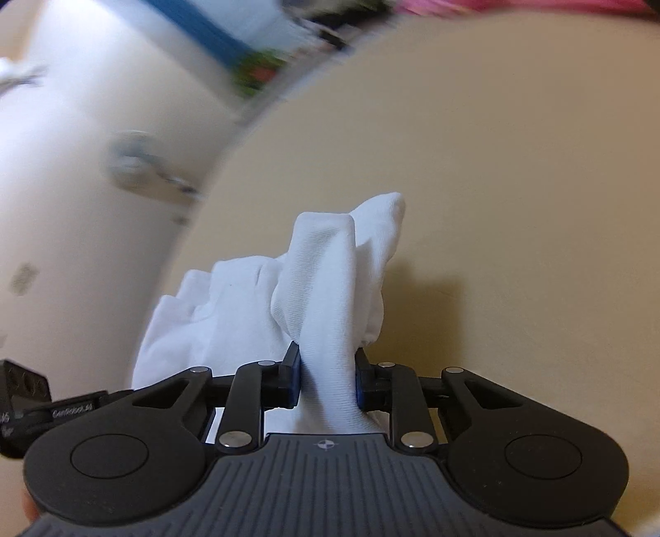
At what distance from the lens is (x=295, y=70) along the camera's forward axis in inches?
66.53

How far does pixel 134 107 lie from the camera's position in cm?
167.2

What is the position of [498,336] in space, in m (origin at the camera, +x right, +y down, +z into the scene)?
(0.119, 0.042, 0.194)

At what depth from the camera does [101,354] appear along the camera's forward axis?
1.43 metres

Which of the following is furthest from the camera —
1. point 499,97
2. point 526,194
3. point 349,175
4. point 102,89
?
point 102,89

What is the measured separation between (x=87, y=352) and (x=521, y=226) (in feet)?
6.65

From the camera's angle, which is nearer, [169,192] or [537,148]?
[537,148]

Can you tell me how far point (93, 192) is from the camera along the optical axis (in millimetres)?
1624

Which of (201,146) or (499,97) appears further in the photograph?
(201,146)

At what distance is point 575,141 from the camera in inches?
8.53

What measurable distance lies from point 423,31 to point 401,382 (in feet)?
3.39

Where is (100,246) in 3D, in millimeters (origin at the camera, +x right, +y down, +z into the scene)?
(-1513, -201, 1603)

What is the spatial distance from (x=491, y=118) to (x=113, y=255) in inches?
83.85

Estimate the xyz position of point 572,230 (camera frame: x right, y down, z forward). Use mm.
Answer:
(191, -37, 188)

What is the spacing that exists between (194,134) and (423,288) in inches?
87.82

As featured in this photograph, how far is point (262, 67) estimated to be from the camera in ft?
6.24

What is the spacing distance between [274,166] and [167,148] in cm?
174.6

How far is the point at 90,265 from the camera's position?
1.51 m

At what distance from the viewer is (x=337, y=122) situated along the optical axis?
2.071 feet

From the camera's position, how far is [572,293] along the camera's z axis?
16.8cm

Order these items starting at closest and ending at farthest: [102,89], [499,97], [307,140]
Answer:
[499,97] < [307,140] < [102,89]

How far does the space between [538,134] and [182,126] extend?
7.434 ft

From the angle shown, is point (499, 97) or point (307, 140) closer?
point (499, 97)
